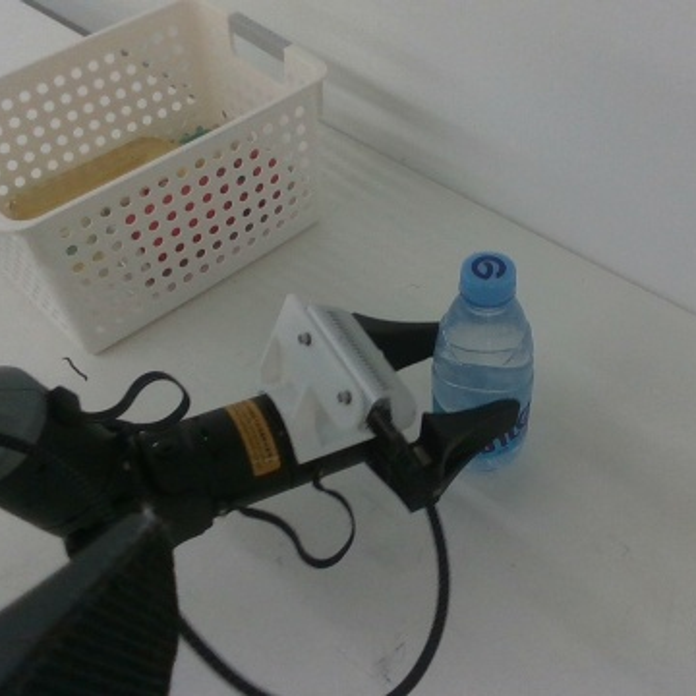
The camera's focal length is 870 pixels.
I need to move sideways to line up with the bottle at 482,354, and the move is 4.5 cm to the right.
